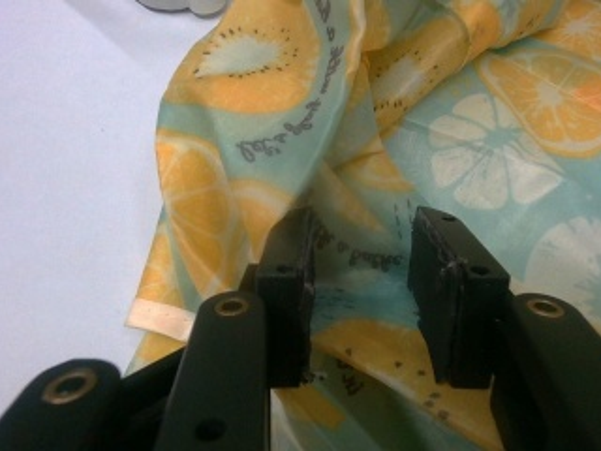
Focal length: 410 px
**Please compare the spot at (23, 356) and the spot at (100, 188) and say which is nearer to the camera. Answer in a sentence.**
Of the spot at (23, 356) and the spot at (100, 188), nearest the camera position is the spot at (23, 356).

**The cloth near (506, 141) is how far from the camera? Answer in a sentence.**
The camera is separated from the cloth near (506, 141) by 11.4 centimetres.

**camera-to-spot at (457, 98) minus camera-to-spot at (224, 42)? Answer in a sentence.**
How much farther the spot at (457, 98) is than the spot at (224, 42) from the camera: 3.0 centimetres.

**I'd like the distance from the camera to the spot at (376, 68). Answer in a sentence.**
The camera depth at the spot at (376, 68) is 11.8 centimetres.

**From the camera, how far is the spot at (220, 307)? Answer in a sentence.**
The camera depth at the spot at (220, 307) is 6.8 centimetres.

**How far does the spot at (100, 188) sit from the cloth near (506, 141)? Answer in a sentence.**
The 3D distance between the cloth near (506, 141) and the spot at (100, 188) comes to 12.7 centimetres.

